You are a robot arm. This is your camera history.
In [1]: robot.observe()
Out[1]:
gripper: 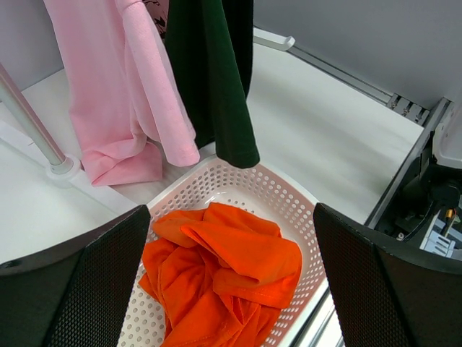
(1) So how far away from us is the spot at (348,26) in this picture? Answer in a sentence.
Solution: The estimated depth of the spot at (348,26) from the camera is 67.7 cm.
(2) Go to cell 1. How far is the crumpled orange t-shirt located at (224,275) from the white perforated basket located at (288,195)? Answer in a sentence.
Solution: The direct distance between the crumpled orange t-shirt located at (224,275) and the white perforated basket located at (288,195) works out to 15.9 cm.
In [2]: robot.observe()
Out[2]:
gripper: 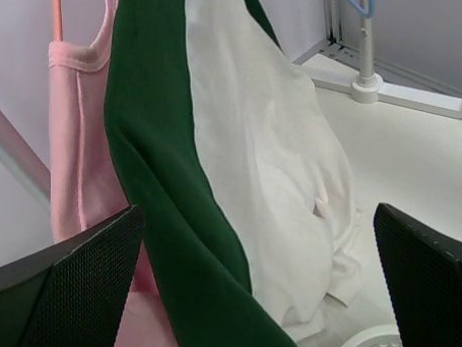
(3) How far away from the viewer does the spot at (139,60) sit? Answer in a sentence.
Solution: The spot at (139,60) appears at a camera distance of 20.6 cm.
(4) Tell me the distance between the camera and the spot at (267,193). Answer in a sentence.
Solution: Measured from the camera, the spot at (267,193) is 45.9 cm away.
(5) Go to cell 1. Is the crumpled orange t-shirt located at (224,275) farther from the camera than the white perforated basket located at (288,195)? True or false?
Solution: false
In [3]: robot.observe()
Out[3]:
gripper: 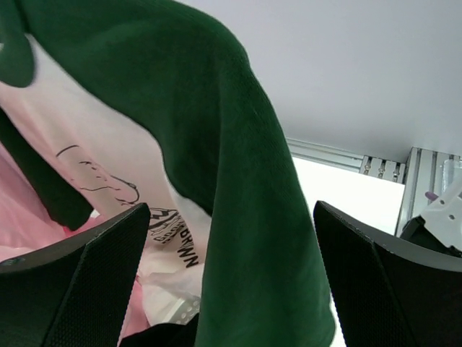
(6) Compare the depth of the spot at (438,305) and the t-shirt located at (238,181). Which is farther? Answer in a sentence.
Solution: Looking at the spot at (438,305) and the t-shirt located at (238,181), the one further back is the t-shirt located at (238,181).
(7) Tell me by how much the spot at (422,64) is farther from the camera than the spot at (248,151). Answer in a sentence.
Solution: Seen from the camera, the spot at (422,64) lies further off than the spot at (248,151) by about 38.7 cm.
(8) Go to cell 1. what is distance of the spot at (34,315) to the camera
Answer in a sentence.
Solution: The depth at the spot at (34,315) is 6.5 cm.
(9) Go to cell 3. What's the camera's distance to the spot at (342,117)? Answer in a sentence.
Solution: Relative to the camera, the spot at (342,117) sits at a depth of 66.1 cm.
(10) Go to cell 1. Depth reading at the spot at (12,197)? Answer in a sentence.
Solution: The picture puts the spot at (12,197) at a depth of 47.3 cm.
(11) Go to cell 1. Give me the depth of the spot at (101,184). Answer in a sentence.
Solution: The distance from the camera to the spot at (101,184) is 47.3 cm.
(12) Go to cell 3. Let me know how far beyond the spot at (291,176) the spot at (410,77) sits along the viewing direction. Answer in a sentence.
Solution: From the camera, the spot at (410,77) is more distant than the spot at (291,176) by 40.8 cm.
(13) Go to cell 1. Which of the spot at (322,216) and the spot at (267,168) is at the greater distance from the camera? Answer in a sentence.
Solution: Of the spot at (322,216) and the spot at (267,168), the more distant from the viewpoint is the spot at (267,168).
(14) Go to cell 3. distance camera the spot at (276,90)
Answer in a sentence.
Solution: The z-distance from the camera to the spot at (276,90) is 70.1 cm.
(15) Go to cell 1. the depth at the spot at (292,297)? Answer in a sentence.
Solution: Looking through the camera, the spot at (292,297) is about 36.4 cm away.
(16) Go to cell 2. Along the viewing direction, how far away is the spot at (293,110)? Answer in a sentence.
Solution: The spot at (293,110) is at a depth of 55.6 cm.
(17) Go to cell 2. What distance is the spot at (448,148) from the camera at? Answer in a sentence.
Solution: By my estimate, the spot at (448,148) is 60.5 cm from the camera.
